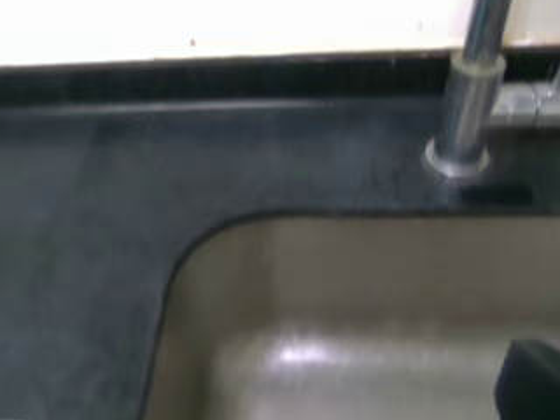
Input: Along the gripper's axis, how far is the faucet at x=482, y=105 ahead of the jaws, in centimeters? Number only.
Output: 32.2
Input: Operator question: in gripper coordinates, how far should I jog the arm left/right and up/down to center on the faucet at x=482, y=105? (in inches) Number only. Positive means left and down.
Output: (-7.4, 3.7)
